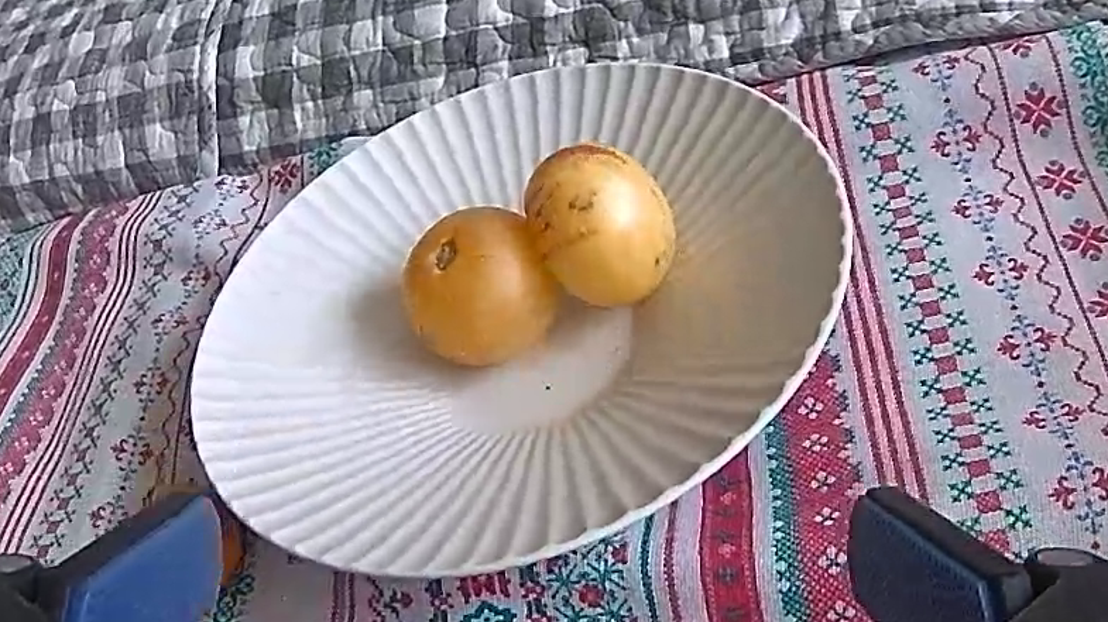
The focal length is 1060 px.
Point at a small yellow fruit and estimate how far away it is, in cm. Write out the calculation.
Pixel: (600, 219)
Opposite edges: (571, 145), (634, 302)
Span in the image = √((634 - 571)² + (302 - 145)²) = 169 px
Real span ≈ 5.3 cm
Depth = focal length × real span / span in the image = 1060 × 5.3 / 169 = 33.2 cm
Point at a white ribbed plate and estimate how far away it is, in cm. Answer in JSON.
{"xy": [388, 460], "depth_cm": 31.0}
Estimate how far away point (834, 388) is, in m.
0.297
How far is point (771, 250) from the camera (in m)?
0.307
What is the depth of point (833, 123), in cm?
35.6
